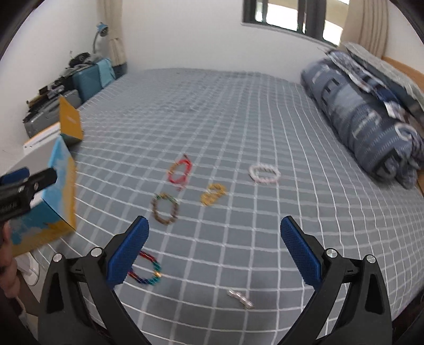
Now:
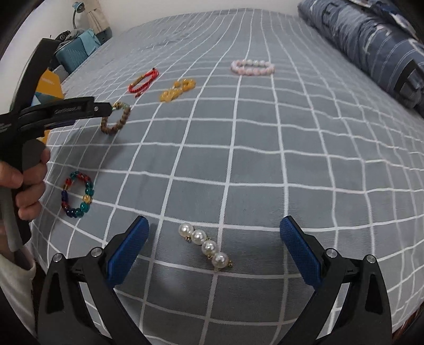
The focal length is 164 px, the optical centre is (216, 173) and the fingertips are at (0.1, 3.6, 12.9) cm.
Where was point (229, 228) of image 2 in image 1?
[253, 290]
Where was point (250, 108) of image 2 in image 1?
[263, 219]
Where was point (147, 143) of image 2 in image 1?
[201, 240]
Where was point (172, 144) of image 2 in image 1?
[218, 244]
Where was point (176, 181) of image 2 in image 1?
[223, 267]
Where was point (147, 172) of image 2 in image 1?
[204, 261]
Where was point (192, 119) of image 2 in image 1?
[228, 226]
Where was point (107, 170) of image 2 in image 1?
[170, 254]
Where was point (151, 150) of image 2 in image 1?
[204, 246]
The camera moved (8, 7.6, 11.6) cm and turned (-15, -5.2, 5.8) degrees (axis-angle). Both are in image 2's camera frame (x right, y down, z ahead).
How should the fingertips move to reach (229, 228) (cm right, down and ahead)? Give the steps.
Same point in image 1: (253, 290)
Lens distortion: too large to triangulate
Depth by eye ≈ 11.6 cm
Right of the camera ≈ 1.0 cm
Down from the camera ≈ 4.1 cm
From the fingertips = (right, down, depth) - fingertips = (1.0, 4.1, 11.6) - (0.1, 3.6, 12.9) = (0.9, 0.5, -1.3) cm
Would the fingertips close on that exact spot? yes
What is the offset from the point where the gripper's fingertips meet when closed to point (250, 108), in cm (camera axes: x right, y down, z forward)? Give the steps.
Same point in image 1: (263, 219)
Lens distortion: too large to triangulate
Depth by eye ≈ 17.7 cm
Right of the camera ≈ 4.0 cm
Down from the camera ≈ -7.5 cm
From the fingertips = (right, down, depth) - fingertips = (4.0, -7.5, 17.7) - (0.1, 3.6, 12.9) = (3.9, -11.1, 4.8) cm
Would the fingertips close on that exact spot? no
